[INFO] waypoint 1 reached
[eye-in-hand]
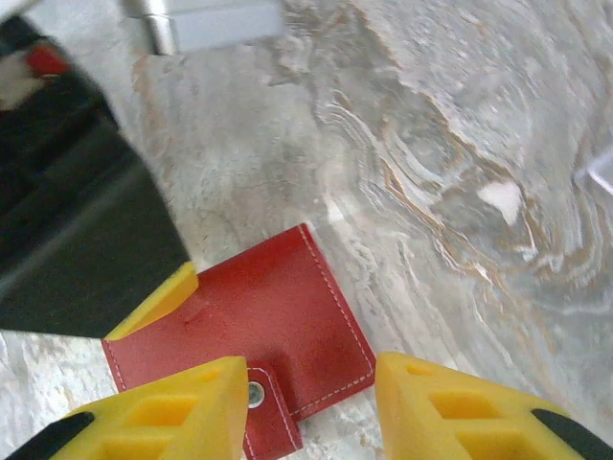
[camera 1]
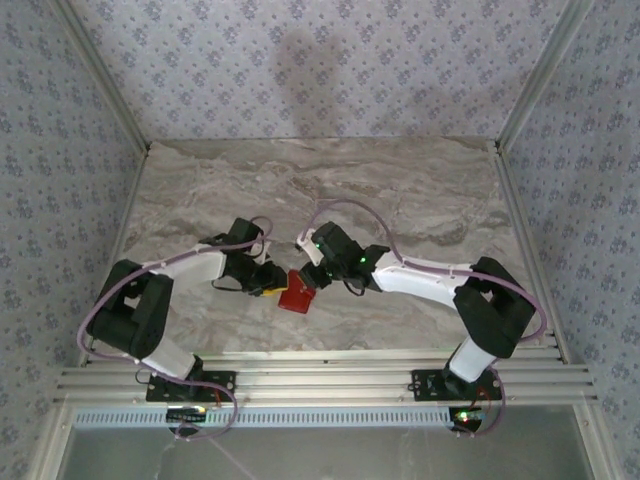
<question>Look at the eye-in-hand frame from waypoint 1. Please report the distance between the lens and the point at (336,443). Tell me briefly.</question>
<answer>Looks like 16.0 cm.</answer>
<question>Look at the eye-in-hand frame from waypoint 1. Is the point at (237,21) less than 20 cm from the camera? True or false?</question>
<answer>True.</answer>
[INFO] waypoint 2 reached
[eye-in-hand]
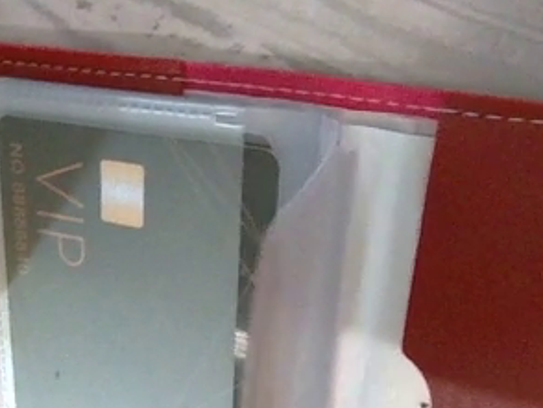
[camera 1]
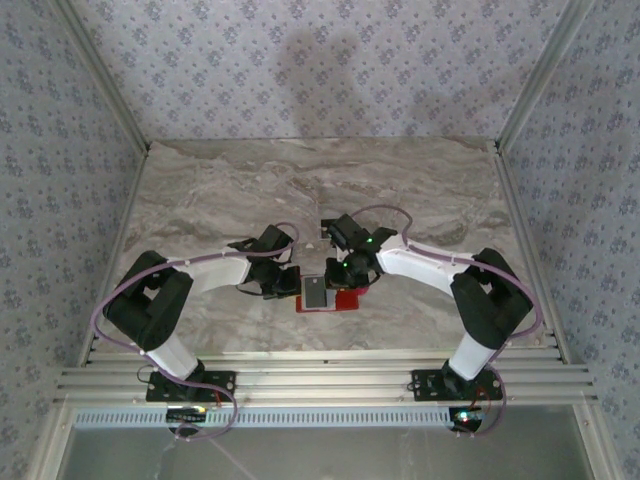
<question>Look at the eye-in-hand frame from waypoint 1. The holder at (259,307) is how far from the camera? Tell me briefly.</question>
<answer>Maybe 15.7 cm.</answer>
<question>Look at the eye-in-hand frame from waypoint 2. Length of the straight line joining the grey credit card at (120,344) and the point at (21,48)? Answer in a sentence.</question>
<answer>My estimate is 5.8 cm.</answer>
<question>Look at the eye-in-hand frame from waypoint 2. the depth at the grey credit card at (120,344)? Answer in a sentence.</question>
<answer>I'd say 13.1 cm.</answer>
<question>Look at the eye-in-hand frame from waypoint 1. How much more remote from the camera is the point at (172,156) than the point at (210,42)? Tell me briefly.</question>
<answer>Approximately 10.0 cm.</answer>
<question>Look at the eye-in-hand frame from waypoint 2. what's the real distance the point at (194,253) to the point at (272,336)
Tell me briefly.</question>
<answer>approx 1.9 cm</answer>
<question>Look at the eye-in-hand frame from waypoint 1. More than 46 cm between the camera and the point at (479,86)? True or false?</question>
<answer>False.</answer>
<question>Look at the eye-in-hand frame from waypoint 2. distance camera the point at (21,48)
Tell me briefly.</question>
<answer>Depth: 13.5 cm.</answer>
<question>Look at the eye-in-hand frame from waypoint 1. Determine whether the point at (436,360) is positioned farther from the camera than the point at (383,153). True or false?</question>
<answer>False.</answer>
